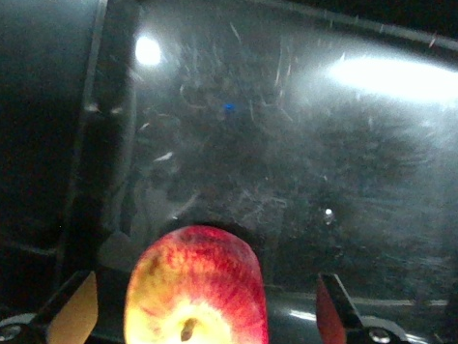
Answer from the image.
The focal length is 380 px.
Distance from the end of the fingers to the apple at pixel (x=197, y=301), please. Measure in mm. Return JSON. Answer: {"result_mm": 8}
